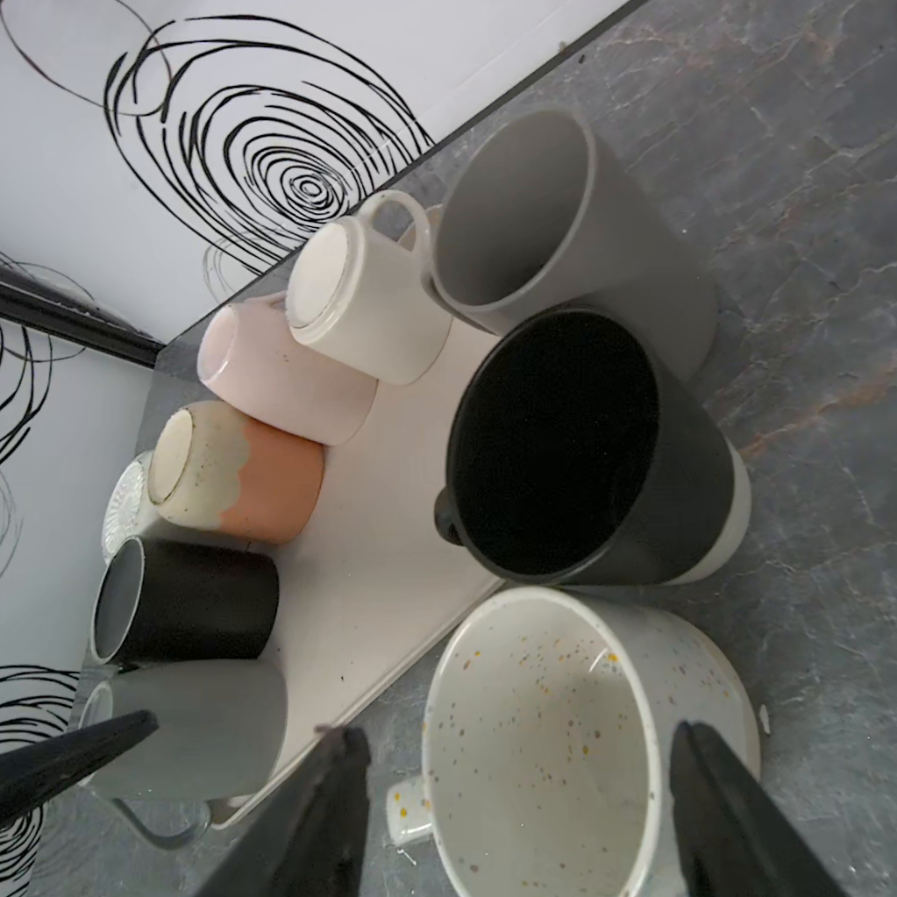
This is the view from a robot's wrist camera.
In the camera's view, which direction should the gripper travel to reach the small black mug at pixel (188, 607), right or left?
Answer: left
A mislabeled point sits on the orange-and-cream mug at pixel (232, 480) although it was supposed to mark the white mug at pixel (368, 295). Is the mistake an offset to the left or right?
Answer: left
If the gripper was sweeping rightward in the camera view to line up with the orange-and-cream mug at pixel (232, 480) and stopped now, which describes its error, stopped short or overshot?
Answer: overshot
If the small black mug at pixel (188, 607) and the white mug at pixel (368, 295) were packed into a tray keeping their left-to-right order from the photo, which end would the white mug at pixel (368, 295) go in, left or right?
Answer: right
